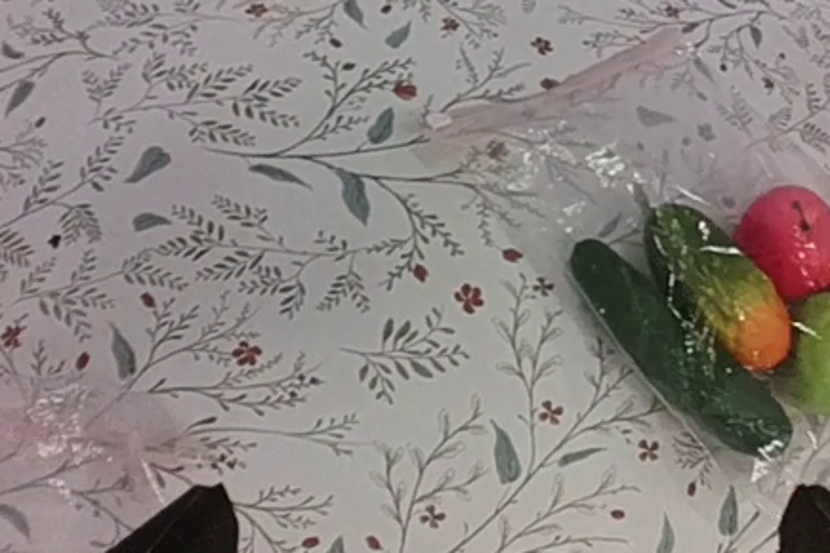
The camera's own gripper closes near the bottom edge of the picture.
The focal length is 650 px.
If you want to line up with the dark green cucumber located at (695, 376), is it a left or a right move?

right

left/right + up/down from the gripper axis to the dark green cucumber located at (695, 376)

right 99 millimeters, then down 137 millimeters

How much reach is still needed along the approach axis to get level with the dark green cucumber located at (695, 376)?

approx. 192 millimeters

